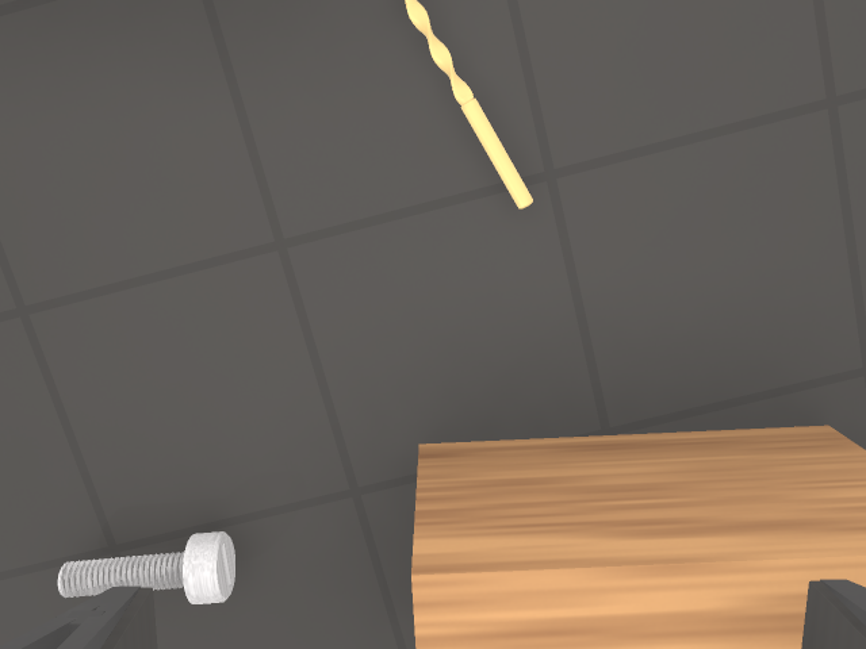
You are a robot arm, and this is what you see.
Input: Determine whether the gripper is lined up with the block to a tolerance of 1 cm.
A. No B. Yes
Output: A. No
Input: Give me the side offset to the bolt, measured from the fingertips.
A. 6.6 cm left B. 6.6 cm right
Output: A. 6.6 cm left
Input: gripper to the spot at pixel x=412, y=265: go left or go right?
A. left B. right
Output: A. left
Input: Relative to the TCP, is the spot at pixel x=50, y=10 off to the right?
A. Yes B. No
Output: B. No
